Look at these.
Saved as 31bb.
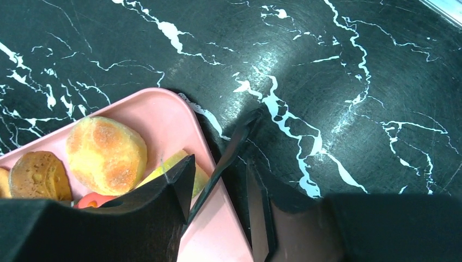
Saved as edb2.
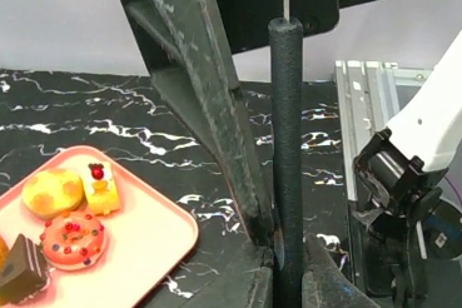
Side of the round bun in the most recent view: left.
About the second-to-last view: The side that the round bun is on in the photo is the left.
